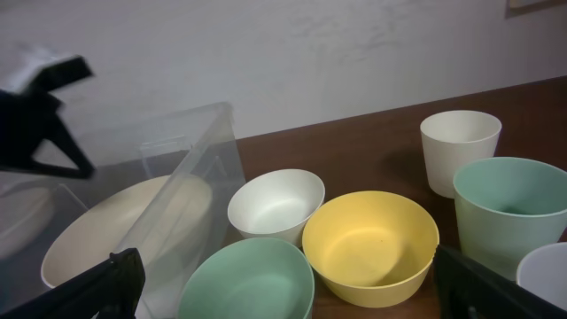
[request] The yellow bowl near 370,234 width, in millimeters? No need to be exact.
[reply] Roughly 117 millimeters.
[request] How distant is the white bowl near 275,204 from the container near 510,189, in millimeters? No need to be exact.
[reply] Roughly 263 millimeters.
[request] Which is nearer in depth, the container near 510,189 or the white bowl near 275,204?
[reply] The container.
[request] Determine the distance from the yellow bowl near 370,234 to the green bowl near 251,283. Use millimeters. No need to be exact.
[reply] Roughly 139 millimeters.
